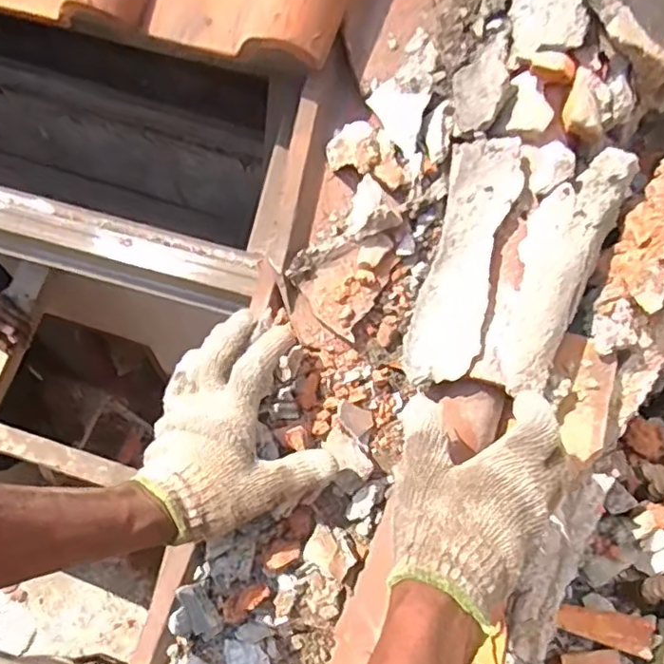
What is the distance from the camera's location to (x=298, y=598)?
487mm

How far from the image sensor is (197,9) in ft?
1.811

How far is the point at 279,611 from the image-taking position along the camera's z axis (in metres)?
0.480

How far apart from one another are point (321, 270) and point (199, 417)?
15.5 centimetres

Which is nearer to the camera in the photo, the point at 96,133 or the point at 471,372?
the point at 471,372

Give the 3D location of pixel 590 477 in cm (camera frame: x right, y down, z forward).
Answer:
(21.9, 12.4, 51.9)

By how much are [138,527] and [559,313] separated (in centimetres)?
34.5

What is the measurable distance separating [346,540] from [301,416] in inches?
4.22

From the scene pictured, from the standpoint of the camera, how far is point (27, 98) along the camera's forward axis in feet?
3.975

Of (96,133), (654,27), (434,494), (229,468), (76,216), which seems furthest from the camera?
(96,133)

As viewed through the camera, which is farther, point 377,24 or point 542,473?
point 377,24

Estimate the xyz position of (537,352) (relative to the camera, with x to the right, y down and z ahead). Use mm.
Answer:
(155, 18, 476)

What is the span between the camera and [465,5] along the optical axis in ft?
1.792

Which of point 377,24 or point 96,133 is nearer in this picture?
point 377,24

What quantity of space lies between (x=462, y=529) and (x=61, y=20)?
0.533 metres

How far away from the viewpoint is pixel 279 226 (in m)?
0.521

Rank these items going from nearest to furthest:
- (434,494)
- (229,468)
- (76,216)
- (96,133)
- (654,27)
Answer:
(434,494) → (229,468) → (654,27) → (76,216) → (96,133)

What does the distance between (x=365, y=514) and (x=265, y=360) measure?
0.486 ft

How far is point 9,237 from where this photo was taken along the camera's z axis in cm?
59.1

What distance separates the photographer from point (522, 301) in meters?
0.486

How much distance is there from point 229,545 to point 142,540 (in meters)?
0.095

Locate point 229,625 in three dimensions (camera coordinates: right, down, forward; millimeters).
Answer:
(-86, 246, 490)

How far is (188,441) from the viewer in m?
0.453
